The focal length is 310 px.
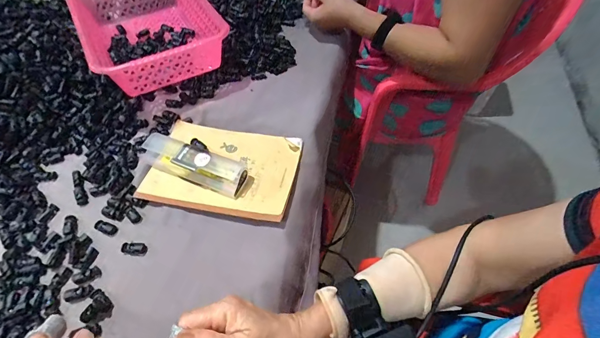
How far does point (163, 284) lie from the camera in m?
0.377

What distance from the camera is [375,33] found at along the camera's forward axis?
675 mm

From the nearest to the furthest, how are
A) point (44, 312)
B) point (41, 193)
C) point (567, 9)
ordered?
point (44, 312)
point (41, 193)
point (567, 9)

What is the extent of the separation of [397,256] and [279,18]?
0.568 meters

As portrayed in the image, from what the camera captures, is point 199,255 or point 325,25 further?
point 325,25

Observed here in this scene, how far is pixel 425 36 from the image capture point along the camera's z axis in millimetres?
647

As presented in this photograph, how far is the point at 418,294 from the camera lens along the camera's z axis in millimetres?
331

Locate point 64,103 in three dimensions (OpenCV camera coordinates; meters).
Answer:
(-0.384, -0.108, 0.512)

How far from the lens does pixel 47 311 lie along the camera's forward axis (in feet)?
1.145

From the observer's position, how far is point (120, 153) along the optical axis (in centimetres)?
48.8

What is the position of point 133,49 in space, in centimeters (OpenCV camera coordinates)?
(-30.7, -22.1, 57.8)

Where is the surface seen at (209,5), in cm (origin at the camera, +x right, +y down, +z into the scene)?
(-15.7, -28.3, 54.5)

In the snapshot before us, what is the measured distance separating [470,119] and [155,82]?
137.4 cm

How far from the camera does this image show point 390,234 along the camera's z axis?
1043 mm

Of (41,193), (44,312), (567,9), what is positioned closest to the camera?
(44,312)

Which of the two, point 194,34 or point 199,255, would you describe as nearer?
point 199,255

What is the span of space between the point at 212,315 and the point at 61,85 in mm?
477

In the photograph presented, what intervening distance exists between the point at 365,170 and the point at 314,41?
48.3 centimetres

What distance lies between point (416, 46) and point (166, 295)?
67.7 centimetres

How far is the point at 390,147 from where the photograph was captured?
90.0cm

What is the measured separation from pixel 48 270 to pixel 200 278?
18.0 cm

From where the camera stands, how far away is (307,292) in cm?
41.5

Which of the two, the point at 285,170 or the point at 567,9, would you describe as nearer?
the point at 285,170
